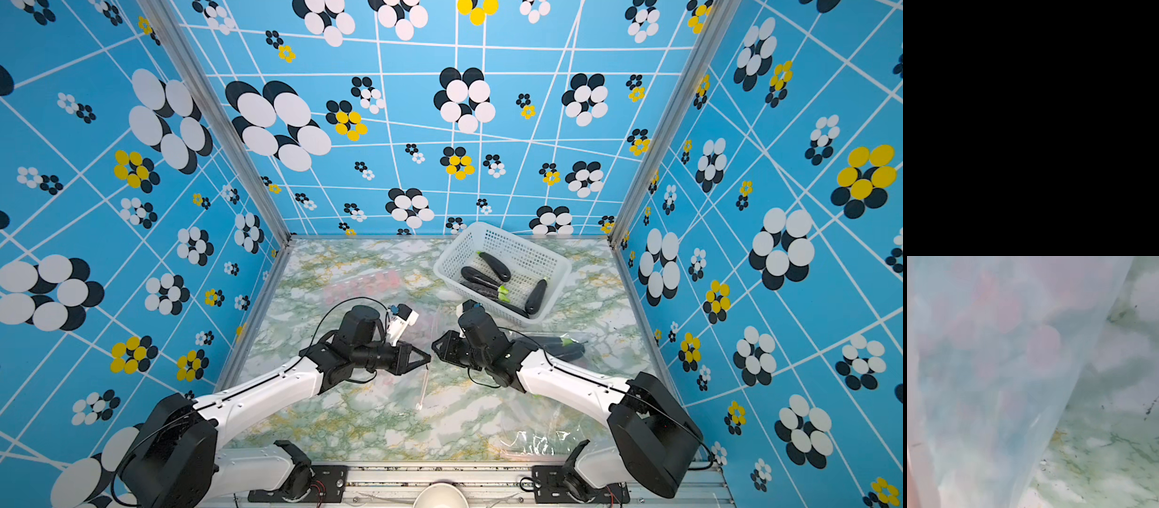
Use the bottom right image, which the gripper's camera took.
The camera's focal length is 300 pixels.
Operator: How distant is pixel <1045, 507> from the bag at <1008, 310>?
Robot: 14 cm
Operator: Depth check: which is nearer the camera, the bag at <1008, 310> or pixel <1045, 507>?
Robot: Pixel <1045, 507>
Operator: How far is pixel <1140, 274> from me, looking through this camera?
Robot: 20 cm
